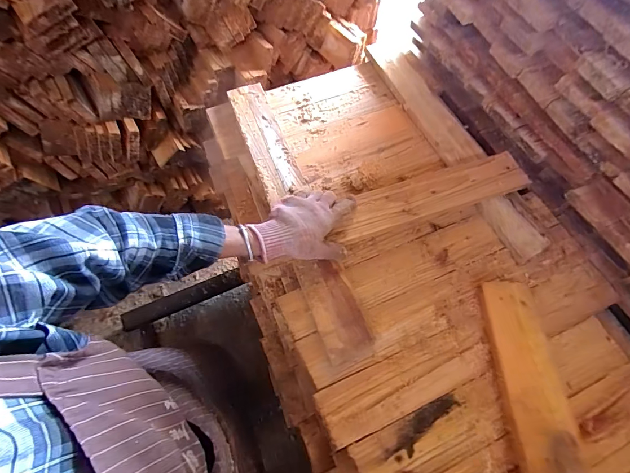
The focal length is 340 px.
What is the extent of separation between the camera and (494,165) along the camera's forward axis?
59.4cm

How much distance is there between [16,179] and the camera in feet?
2.29

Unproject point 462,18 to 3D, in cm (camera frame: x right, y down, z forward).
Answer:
(26.1, -38.7, 61.0)

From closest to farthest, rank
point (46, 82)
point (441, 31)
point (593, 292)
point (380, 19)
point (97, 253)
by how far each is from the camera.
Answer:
point (97, 253), point (593, 292), point (46, 82), point (441, 31), point (380, 19)

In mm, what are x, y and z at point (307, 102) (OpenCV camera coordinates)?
(-16, -277, 711)

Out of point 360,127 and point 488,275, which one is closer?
point 488,275

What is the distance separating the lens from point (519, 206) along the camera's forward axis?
0.59 metres

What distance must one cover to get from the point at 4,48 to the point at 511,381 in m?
0.94

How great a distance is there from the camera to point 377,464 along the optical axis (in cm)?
42.6

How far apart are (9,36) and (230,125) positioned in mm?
383

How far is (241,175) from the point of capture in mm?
669

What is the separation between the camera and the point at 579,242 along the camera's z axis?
0.58m

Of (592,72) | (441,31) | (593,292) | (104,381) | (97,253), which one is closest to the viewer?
(104,381)

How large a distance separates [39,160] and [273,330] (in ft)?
2.02

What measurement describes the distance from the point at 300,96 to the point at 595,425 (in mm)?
720

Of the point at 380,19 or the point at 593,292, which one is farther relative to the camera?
the point at 380,19

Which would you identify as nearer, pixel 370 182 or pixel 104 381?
pixel 104 381

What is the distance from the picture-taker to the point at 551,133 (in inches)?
21.59

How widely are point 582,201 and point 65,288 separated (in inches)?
26.59

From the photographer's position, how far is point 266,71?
797 mm

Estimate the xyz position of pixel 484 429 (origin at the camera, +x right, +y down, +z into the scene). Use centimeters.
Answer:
(21.9, 25.0, 44.6)

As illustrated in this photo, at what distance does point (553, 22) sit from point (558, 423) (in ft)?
1.78

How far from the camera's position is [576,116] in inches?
19.94
